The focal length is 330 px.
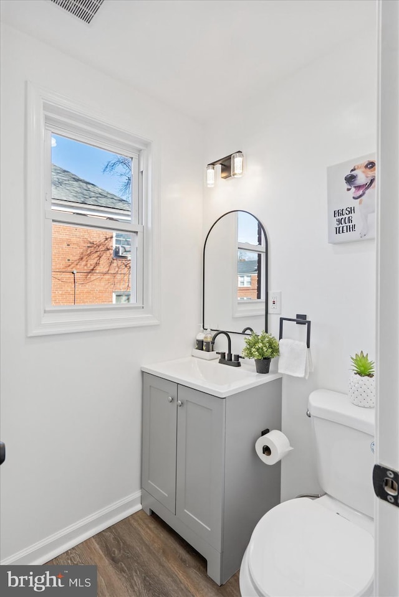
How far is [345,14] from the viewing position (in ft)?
4.71

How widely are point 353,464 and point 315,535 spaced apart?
0.32m

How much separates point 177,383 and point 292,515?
2.56 feet

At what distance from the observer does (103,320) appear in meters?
1.86

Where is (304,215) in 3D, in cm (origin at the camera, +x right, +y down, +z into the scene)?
(58, -46, 179)

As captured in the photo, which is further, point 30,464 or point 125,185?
point 125,185

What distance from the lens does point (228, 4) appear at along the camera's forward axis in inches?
54.6

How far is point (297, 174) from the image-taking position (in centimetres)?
181

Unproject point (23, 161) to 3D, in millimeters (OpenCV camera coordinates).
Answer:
(-834, -650, 1546)

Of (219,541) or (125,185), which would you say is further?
(125,185)

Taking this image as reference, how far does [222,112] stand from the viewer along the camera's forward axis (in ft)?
7.23

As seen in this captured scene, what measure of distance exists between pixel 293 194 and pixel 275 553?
1645mm

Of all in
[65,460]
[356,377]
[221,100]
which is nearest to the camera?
[356,377]

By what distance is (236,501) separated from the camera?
157 cm

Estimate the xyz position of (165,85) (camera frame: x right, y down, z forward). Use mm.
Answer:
(-202, -1265, 1937)

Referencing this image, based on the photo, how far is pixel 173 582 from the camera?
1.49m

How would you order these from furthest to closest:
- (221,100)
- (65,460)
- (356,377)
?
(221,100) → (65,460) → (356,377)

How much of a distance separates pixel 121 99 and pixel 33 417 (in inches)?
71.6

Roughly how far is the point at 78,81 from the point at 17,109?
40cm

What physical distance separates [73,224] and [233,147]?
1.15 meters

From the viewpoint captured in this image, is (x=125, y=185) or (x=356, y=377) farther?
(x=125, y=185)

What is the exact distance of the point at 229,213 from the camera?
218 cm

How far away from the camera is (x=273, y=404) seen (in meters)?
1.81
